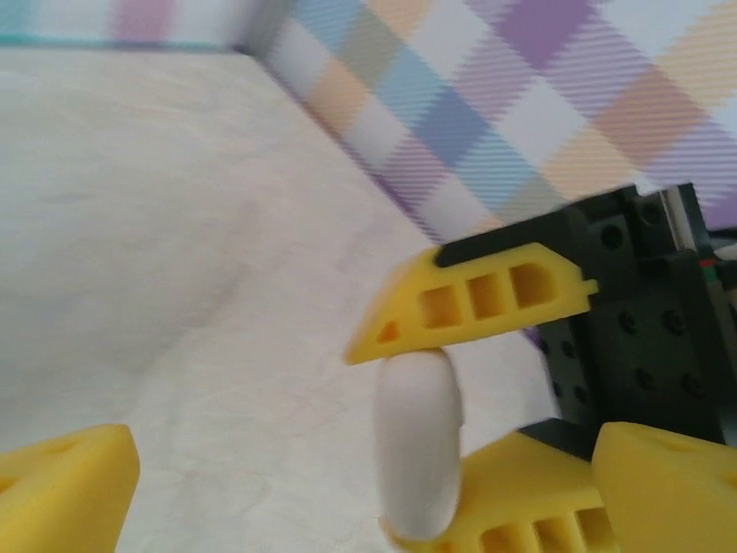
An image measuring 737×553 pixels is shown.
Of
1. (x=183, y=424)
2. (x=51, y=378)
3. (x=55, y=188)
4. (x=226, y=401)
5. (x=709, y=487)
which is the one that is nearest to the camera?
(x=709, y=487)

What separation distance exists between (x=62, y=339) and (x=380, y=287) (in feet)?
1.074

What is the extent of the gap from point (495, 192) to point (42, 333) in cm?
57.6

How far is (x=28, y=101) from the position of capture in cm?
40.9

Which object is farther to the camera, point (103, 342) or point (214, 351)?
point (214, 351)

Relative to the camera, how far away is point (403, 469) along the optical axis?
0.103m

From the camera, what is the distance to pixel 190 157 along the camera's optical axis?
0.488 meters

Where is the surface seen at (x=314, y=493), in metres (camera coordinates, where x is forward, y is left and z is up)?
(0.339, 0.035, -0.162)

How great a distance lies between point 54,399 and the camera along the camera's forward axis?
28.0cm

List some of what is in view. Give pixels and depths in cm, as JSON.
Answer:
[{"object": "white charging case", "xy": [419, 449], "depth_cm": 10.1}]

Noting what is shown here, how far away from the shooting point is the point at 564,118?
0.588 m

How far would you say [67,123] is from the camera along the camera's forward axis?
1.376ft

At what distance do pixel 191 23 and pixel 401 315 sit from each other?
67.8 centimetres

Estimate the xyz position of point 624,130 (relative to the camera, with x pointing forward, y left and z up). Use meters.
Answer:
(0.562, -0.330, 0.185)

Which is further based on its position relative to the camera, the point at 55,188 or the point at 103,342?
the point at 55,188

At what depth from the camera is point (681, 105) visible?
527mm

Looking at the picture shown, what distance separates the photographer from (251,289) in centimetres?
42.5

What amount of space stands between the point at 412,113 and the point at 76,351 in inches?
21.78
